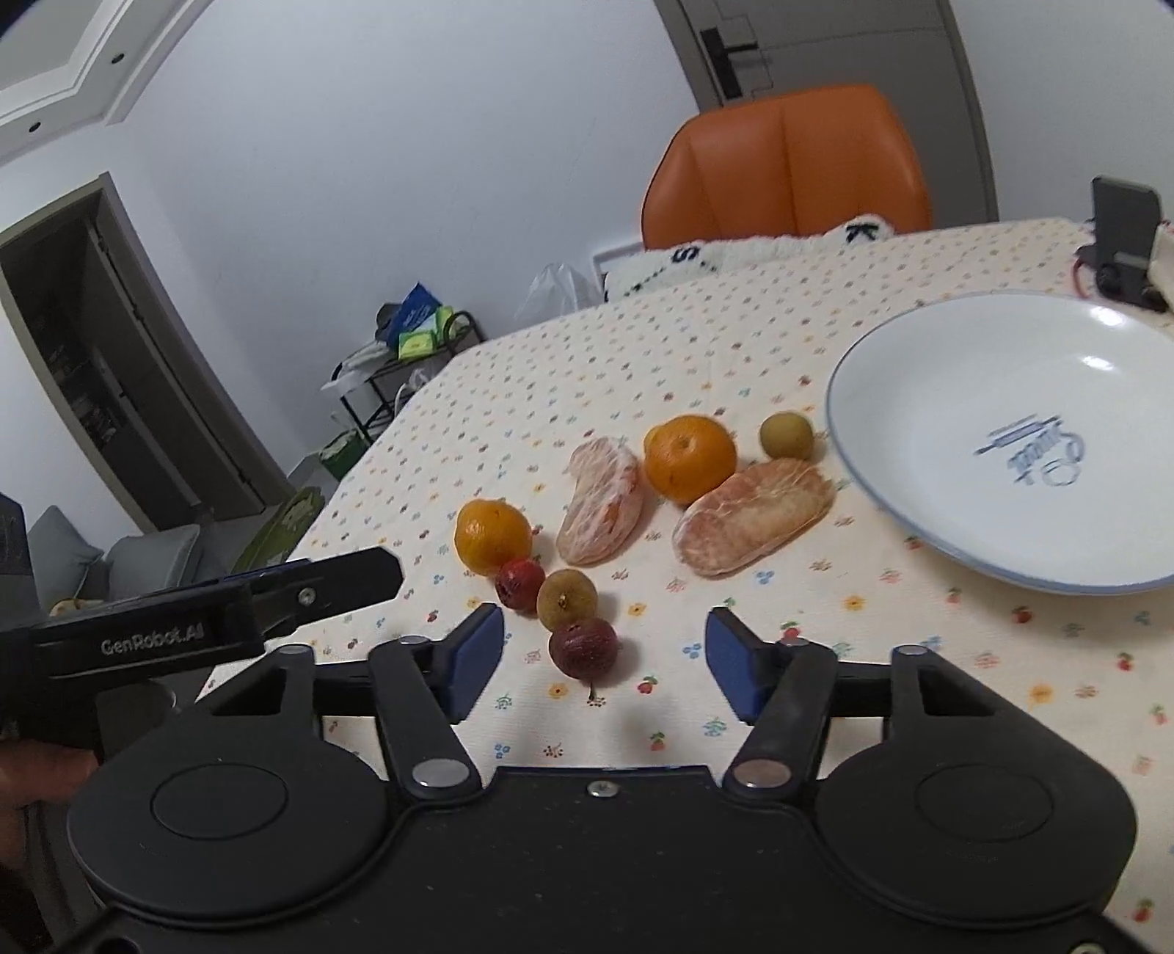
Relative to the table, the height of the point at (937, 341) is 26 millimetres.
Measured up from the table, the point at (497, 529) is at 28 millimetres.
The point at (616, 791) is 114 millimetres above the table.
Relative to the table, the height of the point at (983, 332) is 26 millimetres.
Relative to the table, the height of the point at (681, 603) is 0 millimetres.
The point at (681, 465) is 29 millimetres above the table.
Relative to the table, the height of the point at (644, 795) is 113 millimetres.
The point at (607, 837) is 118 millimetres above the table.
